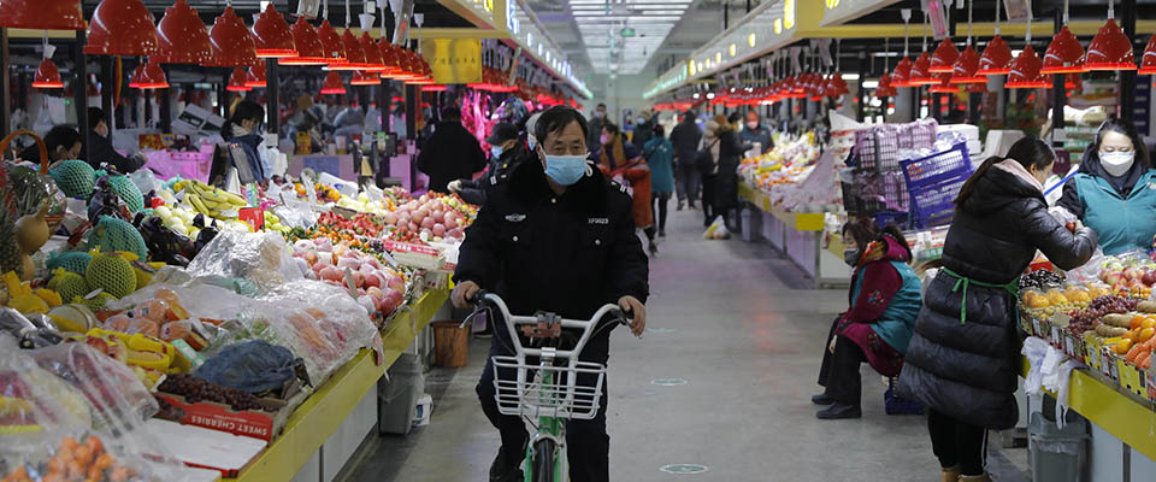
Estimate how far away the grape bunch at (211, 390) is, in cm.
351.4
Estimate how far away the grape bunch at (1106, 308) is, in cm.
465.6
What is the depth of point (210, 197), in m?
7.207
